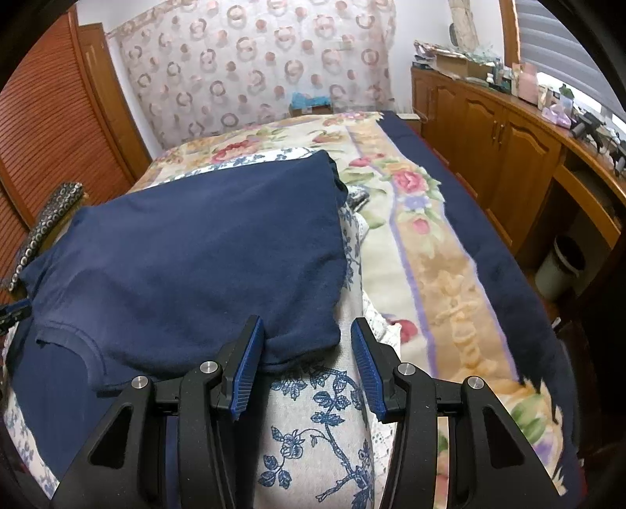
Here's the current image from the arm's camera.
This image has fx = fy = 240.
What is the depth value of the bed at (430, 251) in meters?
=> 0.477 metres
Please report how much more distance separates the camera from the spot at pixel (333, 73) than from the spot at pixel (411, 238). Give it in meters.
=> 0.951 metres
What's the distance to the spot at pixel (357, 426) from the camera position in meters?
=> 0.095 metres
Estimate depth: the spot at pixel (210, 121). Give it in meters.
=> 1.739 metres
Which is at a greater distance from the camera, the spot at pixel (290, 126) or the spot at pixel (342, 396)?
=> the spot at pixel (290, 126)
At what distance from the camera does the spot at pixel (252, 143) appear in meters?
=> 1.081 metres
